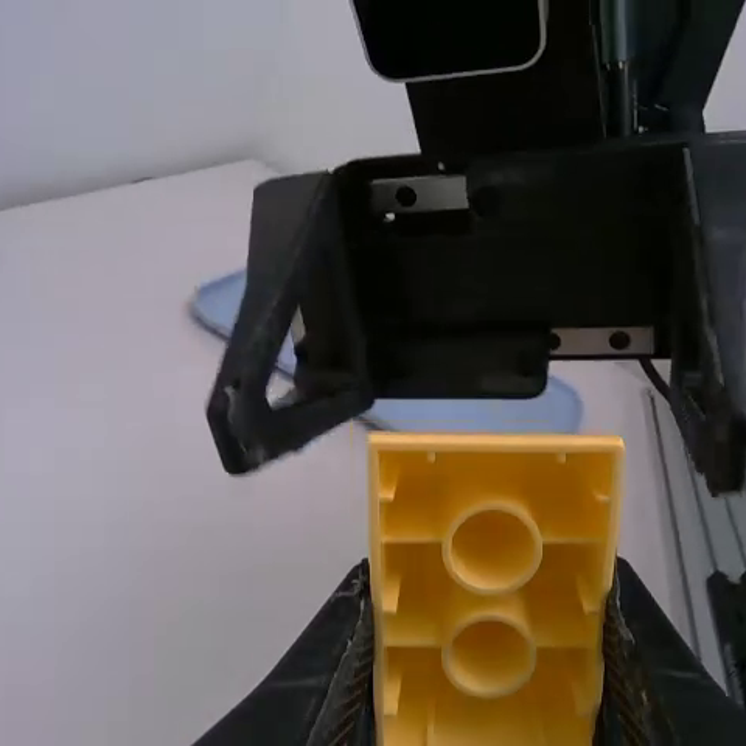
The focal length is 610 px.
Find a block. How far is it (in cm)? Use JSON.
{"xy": [495, 527], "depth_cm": 8.2}
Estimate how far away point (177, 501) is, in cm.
37.0
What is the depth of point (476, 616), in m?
0.080
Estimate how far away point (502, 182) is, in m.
0.149
